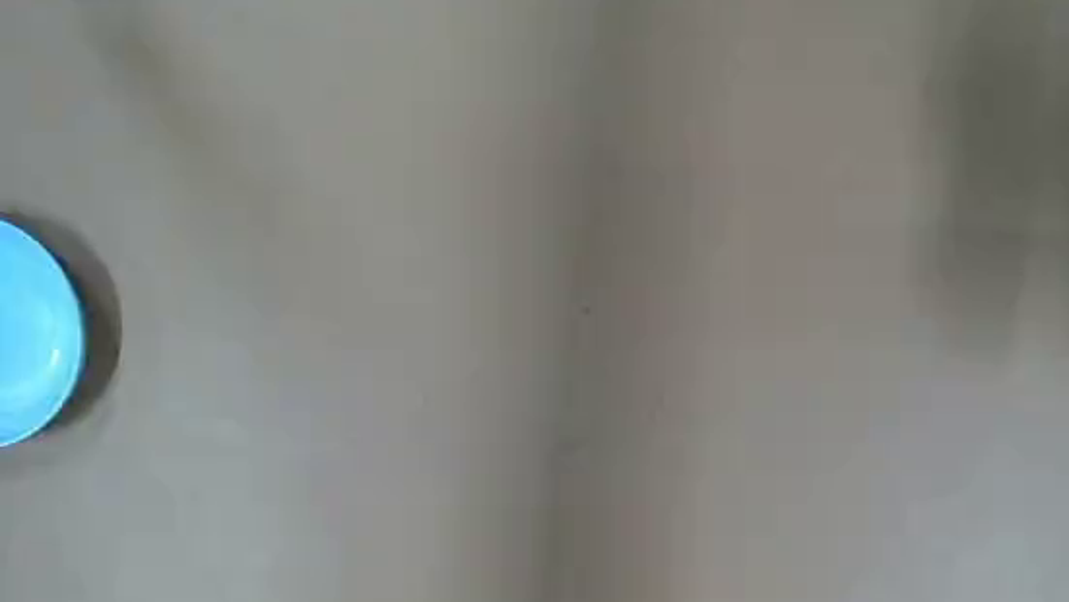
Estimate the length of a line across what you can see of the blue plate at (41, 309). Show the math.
Actual size ≈ 15.4 cm
Edges: (42, 245), (42, 428)
Size in the image = 428 - 245 = 183 px
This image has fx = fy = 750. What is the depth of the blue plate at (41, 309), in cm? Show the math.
Distance = focal length * actual size / size in the image = 750 * 15.4 / 183 = 63.1 cm
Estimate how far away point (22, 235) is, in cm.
62.2
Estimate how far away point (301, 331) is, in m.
0.635
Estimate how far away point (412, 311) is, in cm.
62.8
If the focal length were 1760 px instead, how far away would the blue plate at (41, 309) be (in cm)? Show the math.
Distance = focal length * actual size / size in the image = 1760 * 15.4 / 183 = 148.1 cm
